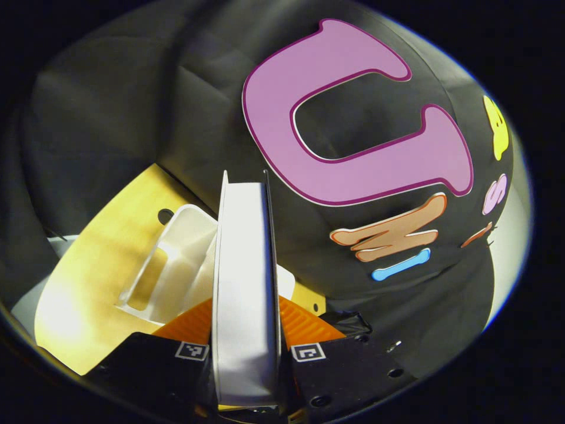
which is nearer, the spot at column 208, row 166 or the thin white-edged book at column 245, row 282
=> thin white-edged book at column 245, row 282
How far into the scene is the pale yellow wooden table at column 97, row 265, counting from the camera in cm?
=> 17.4
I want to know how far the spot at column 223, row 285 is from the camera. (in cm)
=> 9.6
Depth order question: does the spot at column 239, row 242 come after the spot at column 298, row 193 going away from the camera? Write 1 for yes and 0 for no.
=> 0
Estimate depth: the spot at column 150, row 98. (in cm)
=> 16.7
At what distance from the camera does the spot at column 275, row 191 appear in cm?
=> 28.3
